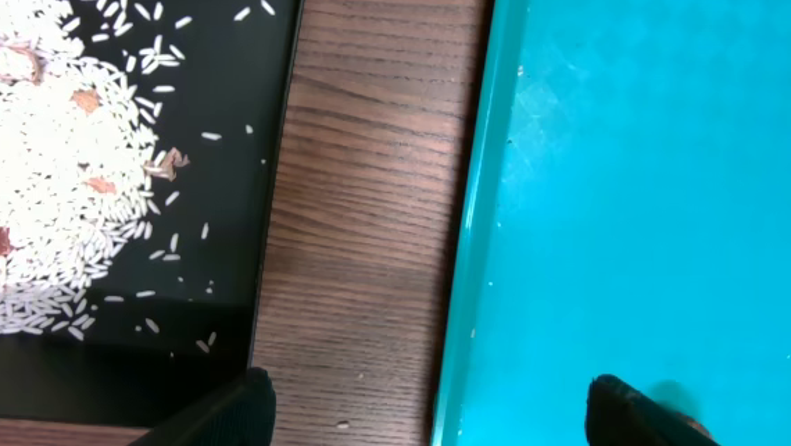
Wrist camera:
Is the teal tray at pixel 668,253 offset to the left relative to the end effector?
No.
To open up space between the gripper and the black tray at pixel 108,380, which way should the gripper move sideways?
Right.
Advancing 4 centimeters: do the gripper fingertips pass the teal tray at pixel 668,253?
No.
